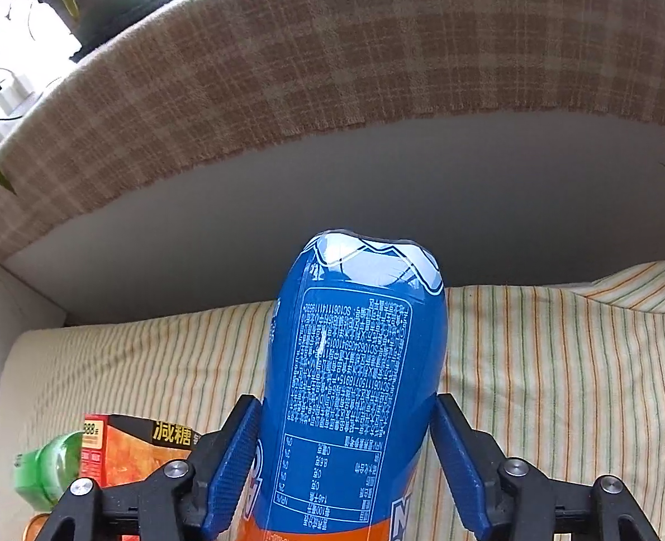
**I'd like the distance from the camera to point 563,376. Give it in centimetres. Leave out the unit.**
15.5

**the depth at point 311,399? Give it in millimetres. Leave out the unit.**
88

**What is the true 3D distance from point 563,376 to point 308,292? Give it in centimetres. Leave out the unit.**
15.5

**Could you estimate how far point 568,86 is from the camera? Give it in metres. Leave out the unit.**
0.173

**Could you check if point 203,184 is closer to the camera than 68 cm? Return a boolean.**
True

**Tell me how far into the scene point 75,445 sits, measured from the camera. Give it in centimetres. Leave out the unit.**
16.4

